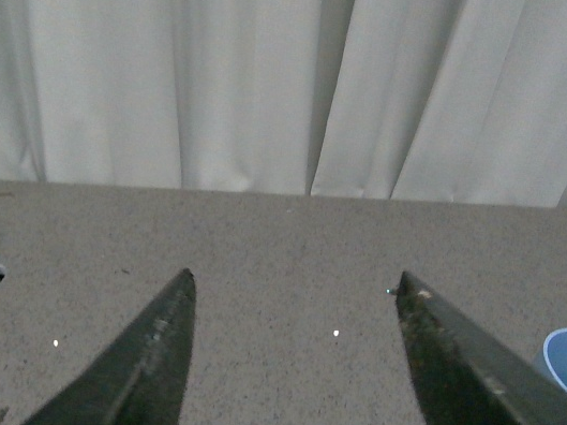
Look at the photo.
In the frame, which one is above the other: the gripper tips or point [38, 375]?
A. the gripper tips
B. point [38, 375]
A
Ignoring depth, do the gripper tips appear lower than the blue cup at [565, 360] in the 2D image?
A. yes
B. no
B
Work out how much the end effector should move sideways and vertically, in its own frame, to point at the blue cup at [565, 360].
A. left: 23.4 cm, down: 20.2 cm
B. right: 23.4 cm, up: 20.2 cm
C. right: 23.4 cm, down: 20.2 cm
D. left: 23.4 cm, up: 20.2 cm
C
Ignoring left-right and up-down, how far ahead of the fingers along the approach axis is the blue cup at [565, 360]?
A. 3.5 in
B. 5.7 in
B
